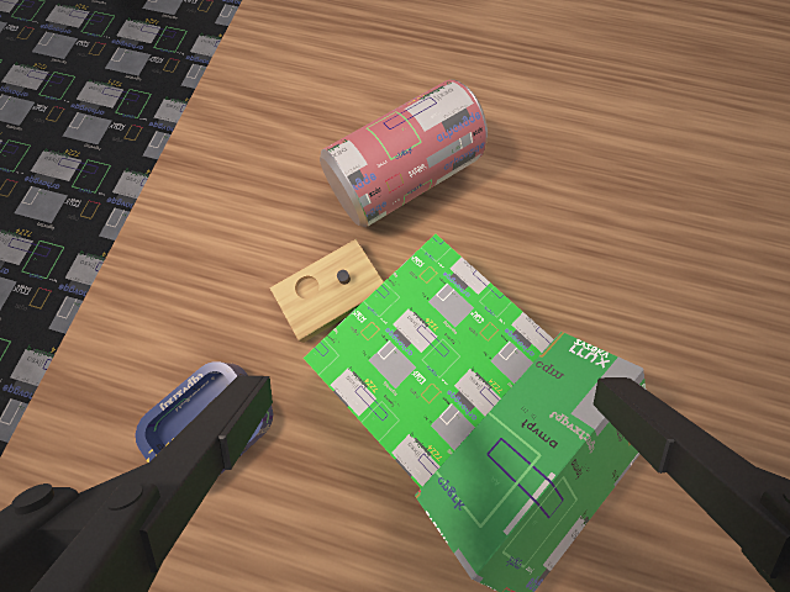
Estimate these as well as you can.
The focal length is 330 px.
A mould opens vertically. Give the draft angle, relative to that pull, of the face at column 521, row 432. 46 degrees
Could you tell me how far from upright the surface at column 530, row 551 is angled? 44 degrees
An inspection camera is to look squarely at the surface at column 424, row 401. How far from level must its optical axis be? 90 degrees
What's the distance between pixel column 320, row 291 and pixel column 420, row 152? 12.8 cm
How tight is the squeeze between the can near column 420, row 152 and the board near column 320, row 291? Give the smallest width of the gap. 1.1 cm
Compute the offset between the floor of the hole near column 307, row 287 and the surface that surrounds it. 0.6 cm
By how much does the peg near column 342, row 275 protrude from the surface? 0.9 cm
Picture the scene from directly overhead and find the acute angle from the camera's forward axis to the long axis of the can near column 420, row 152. 59 degrees
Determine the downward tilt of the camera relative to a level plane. 75 degrees
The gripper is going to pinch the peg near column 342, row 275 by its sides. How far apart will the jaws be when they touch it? 0.9 cm
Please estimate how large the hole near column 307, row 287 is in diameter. 1.9 cm
